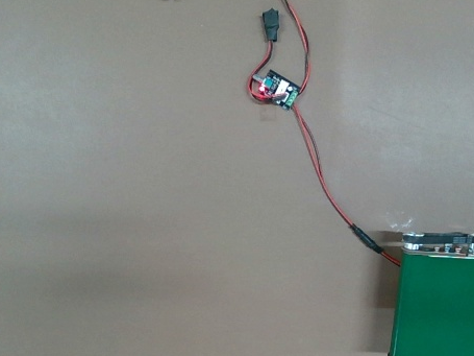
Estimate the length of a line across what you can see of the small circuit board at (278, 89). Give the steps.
True size ≈ 4.9 cm
Opposite edges: (263, 80), (294, 99)
Size in the image = sqrt((294 - 263)^2 + (99 - 80)^2) = 36 px
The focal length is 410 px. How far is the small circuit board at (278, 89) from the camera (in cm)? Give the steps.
Distance from the camera = focal length * true size / size in the image = 410 * 4.9 / 36 = 55.8 cm
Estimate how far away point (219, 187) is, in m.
0.575
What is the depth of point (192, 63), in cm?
54.5
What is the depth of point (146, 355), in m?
0.615
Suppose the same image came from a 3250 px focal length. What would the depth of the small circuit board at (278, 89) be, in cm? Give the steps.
Distance from the camera = focal length * true size / size in the image = 3250 * 4.9 / 36 = 442.4 cm
